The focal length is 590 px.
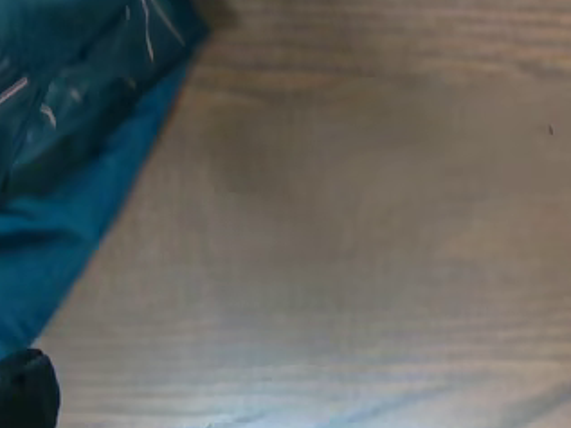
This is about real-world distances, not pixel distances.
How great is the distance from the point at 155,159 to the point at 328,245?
11.8 centimetres

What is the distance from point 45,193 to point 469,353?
251 millimetres

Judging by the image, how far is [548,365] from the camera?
0.341 m

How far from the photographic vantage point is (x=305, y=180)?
35.9 centimetres

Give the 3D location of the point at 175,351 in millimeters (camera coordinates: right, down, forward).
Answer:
(-62, 78, 347)

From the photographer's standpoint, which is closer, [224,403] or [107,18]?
[107,18]

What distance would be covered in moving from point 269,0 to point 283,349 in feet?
0.721

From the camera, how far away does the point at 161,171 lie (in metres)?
0.362

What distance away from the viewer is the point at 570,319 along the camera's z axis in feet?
1.128

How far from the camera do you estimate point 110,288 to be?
35.3 cm

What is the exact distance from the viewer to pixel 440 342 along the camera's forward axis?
1.129 ft

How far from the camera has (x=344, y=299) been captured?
1.144 feet

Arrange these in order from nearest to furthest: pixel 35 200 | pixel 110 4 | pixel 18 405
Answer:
pixel 18 405 → pixel 110 4 → pixel 35 200

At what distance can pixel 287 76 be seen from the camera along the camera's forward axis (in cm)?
36.8

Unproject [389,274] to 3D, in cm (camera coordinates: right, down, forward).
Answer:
(6.3, 3.6, 35.0)

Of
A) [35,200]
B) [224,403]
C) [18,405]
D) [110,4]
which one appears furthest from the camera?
[224,403]

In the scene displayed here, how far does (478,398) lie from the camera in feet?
1.113

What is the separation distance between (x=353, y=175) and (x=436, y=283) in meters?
0.082

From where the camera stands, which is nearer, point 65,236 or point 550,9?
point 65,236

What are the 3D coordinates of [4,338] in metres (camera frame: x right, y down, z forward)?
(-0.139, 0.062, 0.307)

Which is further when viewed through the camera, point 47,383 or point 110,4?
point 110,4

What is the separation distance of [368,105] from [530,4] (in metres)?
0.133

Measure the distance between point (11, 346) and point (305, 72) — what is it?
0.224 meters
